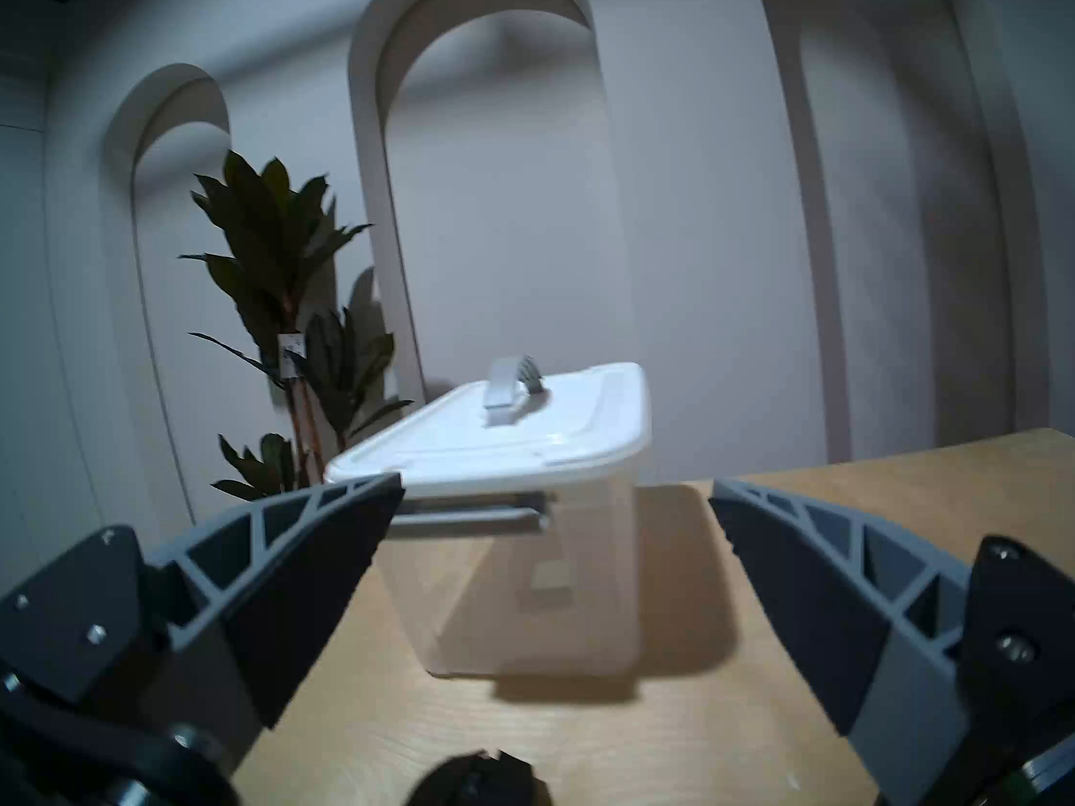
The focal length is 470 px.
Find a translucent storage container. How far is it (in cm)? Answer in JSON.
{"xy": [507, 565], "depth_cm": 28.1}
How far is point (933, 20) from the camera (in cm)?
129.0
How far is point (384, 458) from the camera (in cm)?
30.9
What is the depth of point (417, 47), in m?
1.562
